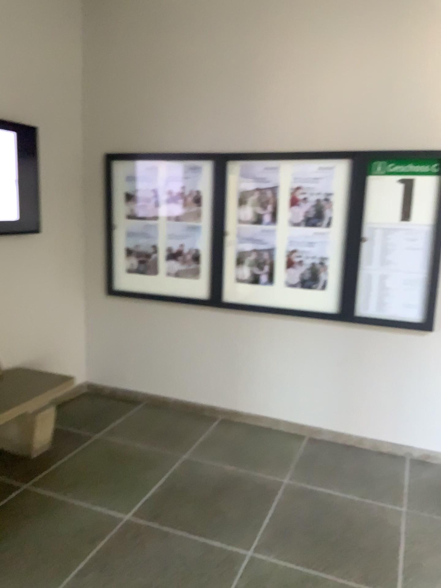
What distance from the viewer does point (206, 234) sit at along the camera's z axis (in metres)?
3.69

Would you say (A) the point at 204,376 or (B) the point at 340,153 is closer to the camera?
(B) the point at 340,153

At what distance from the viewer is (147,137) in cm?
377

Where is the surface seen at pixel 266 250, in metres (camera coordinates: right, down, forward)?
(0.34, -0.27, 3.56)

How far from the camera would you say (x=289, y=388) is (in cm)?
364

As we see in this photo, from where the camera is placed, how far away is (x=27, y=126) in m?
3.36

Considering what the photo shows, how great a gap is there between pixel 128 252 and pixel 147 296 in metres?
0.39

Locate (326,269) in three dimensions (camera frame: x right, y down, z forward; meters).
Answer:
(0.74, -0.13, 3.42)

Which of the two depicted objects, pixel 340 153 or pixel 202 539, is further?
pixel 340 153

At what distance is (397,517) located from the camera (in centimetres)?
268

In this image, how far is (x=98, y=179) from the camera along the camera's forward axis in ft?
13.1

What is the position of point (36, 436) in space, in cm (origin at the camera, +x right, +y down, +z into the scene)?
(-116, 95, 315)

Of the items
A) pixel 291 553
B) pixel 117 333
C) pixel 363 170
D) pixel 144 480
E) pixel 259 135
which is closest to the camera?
pixel 291 553

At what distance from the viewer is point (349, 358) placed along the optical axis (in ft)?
11.3

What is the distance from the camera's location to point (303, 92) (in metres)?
3.29

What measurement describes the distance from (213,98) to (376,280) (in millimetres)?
1709

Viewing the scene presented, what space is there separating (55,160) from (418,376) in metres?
3.01

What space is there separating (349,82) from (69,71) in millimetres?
2092

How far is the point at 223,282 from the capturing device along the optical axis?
12.1ft

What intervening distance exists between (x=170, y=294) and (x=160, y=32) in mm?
1940

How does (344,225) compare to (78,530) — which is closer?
(78,530)

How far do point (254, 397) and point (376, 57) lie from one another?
97.3 inches

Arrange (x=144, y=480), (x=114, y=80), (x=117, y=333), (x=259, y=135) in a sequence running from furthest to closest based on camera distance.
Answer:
(x=117, y=333)
(x=114, y=80)
(x=259, y=135)
(x=144, y=480)
